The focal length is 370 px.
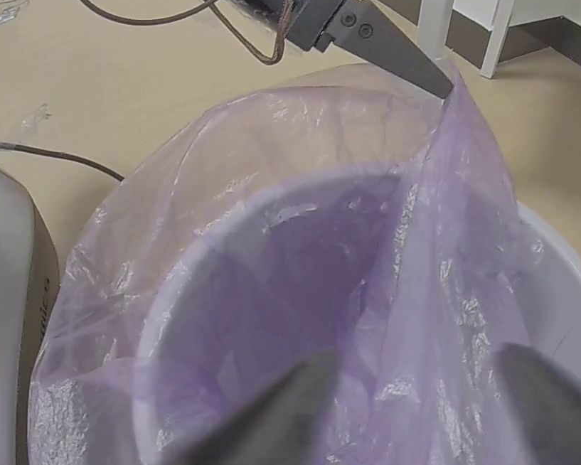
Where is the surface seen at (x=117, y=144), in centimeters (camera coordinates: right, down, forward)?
(-29.9, -13.6, 62.0)

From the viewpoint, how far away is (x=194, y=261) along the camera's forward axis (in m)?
0.189

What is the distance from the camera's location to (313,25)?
174 mm

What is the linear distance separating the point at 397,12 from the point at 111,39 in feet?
2.437

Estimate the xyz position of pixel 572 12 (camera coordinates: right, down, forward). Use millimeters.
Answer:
(637, -511, 585)

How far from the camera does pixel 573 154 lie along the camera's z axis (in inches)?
19.38

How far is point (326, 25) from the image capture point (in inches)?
6.88

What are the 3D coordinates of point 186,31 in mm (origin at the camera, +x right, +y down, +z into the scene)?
(-277, -466, 834)

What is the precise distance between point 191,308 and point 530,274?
0.184m

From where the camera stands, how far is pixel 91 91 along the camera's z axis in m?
0.728

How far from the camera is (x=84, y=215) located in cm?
54.2

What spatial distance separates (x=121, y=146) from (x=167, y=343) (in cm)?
53.1

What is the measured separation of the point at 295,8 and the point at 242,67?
586 millimetres

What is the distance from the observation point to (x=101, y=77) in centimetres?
75.5

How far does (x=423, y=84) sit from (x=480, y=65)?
61.6cm

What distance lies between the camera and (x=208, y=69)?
724mm

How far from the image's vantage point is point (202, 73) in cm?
71.6

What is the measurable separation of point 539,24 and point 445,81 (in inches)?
28.80
